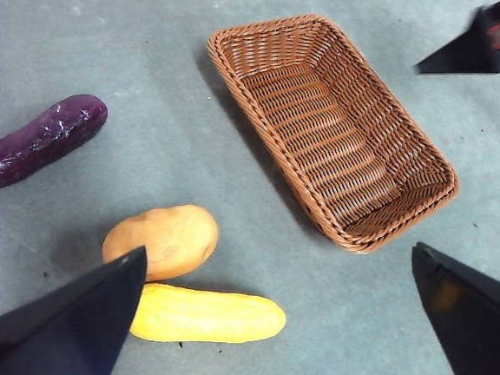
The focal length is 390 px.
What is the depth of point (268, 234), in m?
0.411
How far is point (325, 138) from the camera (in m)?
0.493
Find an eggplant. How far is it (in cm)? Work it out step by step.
Pixel: (48, 138)
Edge pixels: (34, 119), (58, 159)
Size in pixels = sqrt((58 - 34)**2 + (159 - 119)**2) = 47 px
Physical size ~ 4.0 cm
Distance = focal length * physical size / size in pixels = 390 * 4.0 / 47 = 33.2 cm
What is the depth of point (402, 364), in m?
0.388
